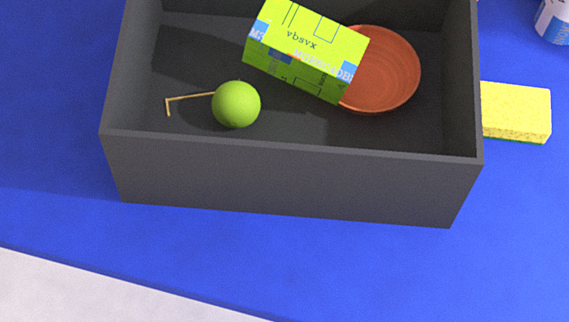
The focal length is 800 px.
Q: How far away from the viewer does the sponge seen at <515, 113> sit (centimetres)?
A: approx. 102.0 cm
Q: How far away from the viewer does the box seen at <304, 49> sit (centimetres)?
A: approx. 94.2 cm
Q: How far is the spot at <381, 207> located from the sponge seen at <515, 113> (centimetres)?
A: approx. 22.8 cm
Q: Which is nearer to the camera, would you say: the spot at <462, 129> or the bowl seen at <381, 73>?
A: the spot at <462, 129>
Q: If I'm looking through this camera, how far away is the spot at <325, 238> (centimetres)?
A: approx. 96.8 cm
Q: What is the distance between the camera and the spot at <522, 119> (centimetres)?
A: approx. 101.6 cm
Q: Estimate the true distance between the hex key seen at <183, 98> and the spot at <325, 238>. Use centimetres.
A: approx. 26.4 cm
